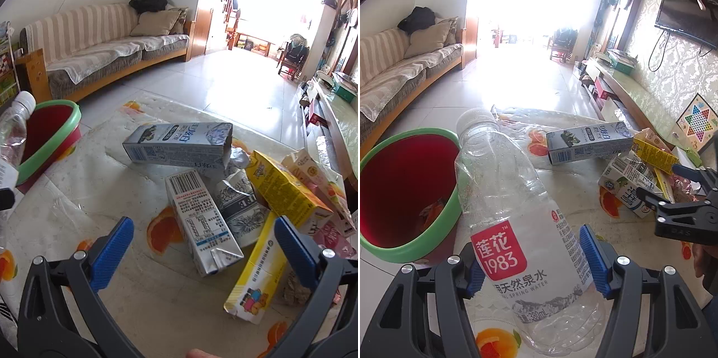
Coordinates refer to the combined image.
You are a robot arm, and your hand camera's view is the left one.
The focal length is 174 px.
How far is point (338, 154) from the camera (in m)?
0.592
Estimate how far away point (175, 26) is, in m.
1.481
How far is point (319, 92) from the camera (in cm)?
102.9
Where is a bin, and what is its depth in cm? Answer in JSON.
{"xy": [62, 138], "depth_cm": 21.3}
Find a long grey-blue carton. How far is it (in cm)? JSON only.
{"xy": [177, 147], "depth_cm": 19.0}
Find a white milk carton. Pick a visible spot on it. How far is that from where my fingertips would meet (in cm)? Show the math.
Where the fingertips would meet: at (205, 215), depth ≈ 12.9 cm
White milk carton: at (203, 220), depth ≈ 15.4 cm
Ahead = object depth - fingertip depth = 15.4 - 12.9 = 2.5 cm
Right of the fingertips ≈ -0.2 cm
Down from the fingertips ≈ 1.1 cm
Straight-line distance = √(ahead² + right² + down²) = √(2.5² + (-0.2)² + 1.1²) = 2.7 cm
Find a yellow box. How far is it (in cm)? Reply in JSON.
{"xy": [259, 277], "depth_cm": 12.5}
